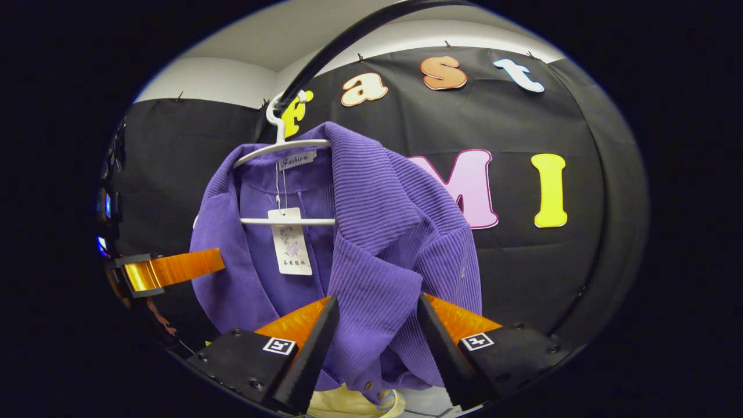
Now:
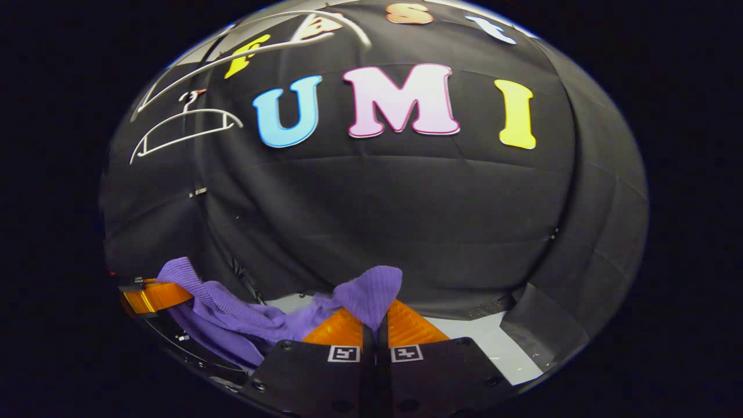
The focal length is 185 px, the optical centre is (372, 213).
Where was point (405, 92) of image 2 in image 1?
[451, 186]
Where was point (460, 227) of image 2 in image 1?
[495, 302]
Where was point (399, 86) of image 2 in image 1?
[445, 179]
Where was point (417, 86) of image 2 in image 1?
[461, 178]
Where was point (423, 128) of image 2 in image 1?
[467, 223]
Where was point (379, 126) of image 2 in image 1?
hidden
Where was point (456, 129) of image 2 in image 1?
[495, 221]
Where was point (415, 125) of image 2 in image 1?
[460, 221]
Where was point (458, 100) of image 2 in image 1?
[498, 190]
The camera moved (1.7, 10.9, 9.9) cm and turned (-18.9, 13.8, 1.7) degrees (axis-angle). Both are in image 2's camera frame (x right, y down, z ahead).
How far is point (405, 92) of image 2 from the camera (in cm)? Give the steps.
Match in image 1: (451, 186)
Lens distortion: too large to triangulate
Depth ≈ 39.9 cm
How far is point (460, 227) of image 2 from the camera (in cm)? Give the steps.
Match in image 1: (495, 302)
Lens distortion: too large to triangulate
Depth ≈ 57.1 cm
